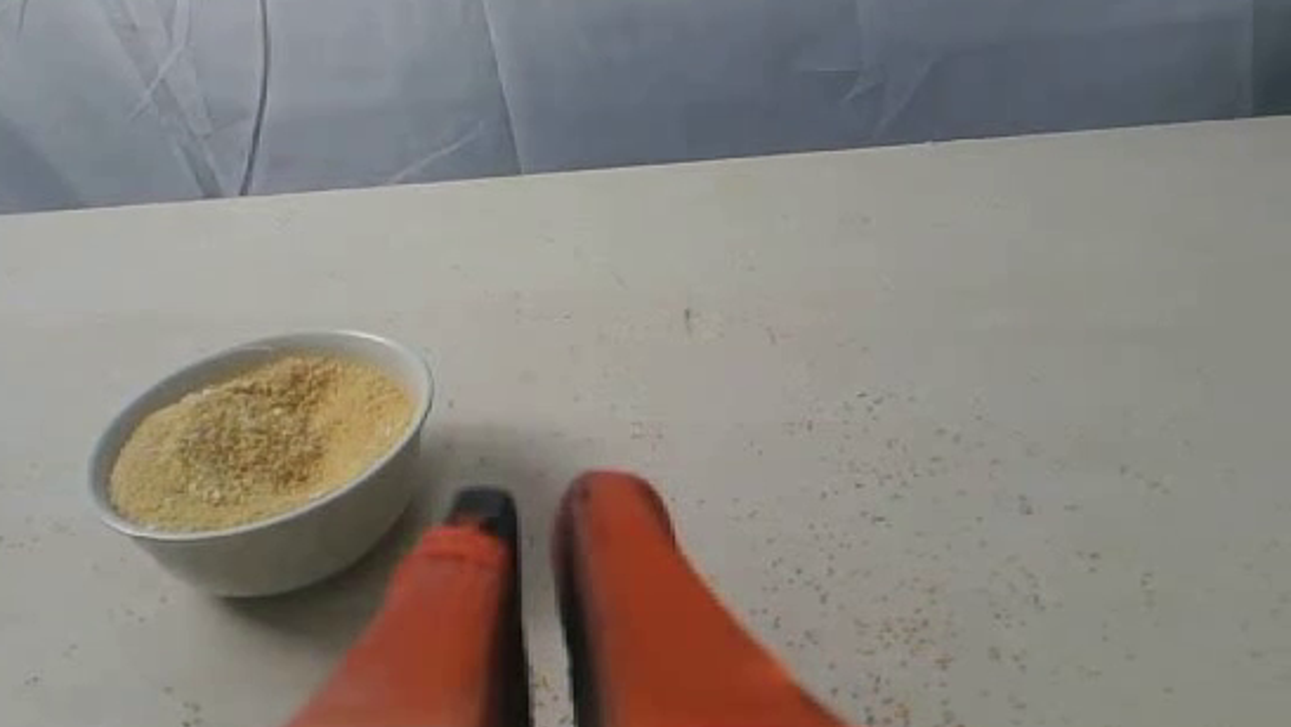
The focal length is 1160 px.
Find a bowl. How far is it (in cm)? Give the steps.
Location: (277, 555)
Edge pixels: (106, 521), (426, 414)
Size in the image = √((426 - 106)² + (521 - 414)²) = 337 px
Real size ≈ 11.0 cm
Distance from the camera = focal length · real size / size in the image = 1160 · 11.0 / 337 = 37.9 cm
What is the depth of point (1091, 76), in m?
0.732
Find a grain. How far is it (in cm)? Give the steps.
Location: (256, 444)
Edge pixels: (112, 500), (403, 389)
Size in the image = √((403 - 112)² + (500 - 389)²) = 311 px
Real size ≈ 10.9 cm
Distance from the camera = focal length · real size / size in the image = 1160 · 10.9 / 311 = 40.7 cm
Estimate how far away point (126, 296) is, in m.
0.669
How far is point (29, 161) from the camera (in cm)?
97.1
